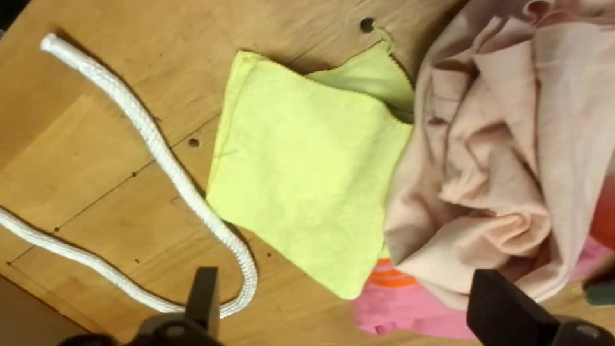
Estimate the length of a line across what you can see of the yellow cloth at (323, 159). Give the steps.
Actual size ≈ 13.8 cm
Edge pixels: (217, 134), (390, 176)
Size in pixels = √((390 − 217)² + (176 − 134)²) = 178 px
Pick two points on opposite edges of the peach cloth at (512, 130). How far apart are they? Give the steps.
Actual size ≈ 11.8 cm
Edge pixels: (416, 95), (607, 165)
Size in pixels = √((607 − 416)² + (165 − 95)²) = 203 px
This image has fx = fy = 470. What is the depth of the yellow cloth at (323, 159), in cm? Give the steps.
Distance from the camera = focal length × actual size ÷ size in pixels = 470 × 13.8 ÷ 178 = 36.4 cm
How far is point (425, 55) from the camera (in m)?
0.306
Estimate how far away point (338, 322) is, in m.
0.502
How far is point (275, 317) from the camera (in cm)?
51.6
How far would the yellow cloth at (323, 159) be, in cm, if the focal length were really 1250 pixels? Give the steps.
Distance from the camera = focal length × actual size ÷ size in pixels = 1250 × 13.8 ÷ 178 = 96.9 cm
